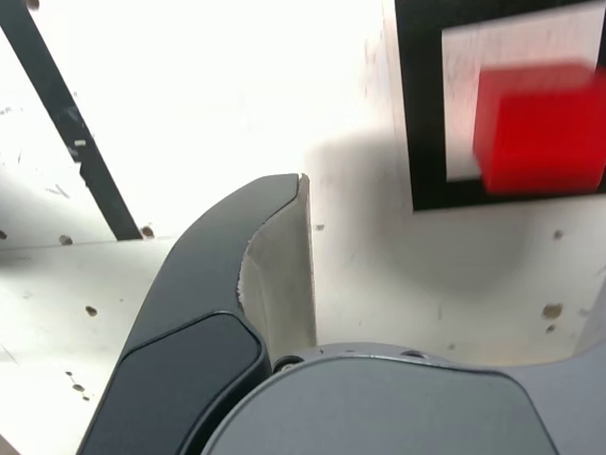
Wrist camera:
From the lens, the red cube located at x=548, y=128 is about 15.0 centimeters away.
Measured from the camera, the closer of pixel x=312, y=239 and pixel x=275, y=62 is pixel x=275, y=62.
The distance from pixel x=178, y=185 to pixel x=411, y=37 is 14.6 centimeters.
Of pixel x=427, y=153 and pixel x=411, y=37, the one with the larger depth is pixel x=427, y=153.
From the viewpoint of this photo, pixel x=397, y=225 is 23.1 centimeters away.
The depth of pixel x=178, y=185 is 24.1 centimeters.
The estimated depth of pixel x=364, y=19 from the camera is 17.6 centimeters.
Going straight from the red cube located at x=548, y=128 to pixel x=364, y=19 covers 8.7 centimeters.
